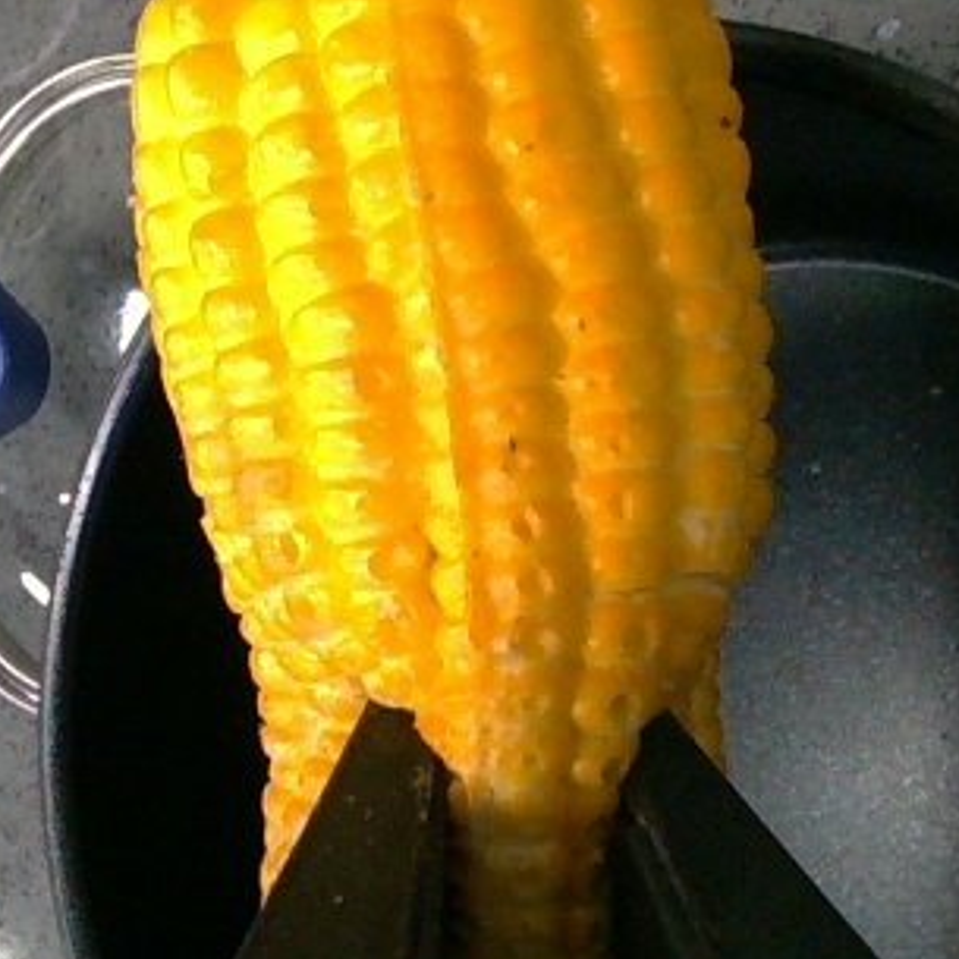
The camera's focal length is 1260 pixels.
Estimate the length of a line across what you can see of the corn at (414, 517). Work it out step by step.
Physical span ≈ 4.1 cm
Edges: (216, 544), (764, 471)
Apparent span = √((764 − 216)² + (544 − 471)²) = 553 px
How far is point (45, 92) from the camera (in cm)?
35.3
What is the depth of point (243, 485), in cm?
9.3
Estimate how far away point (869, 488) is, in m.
0.197
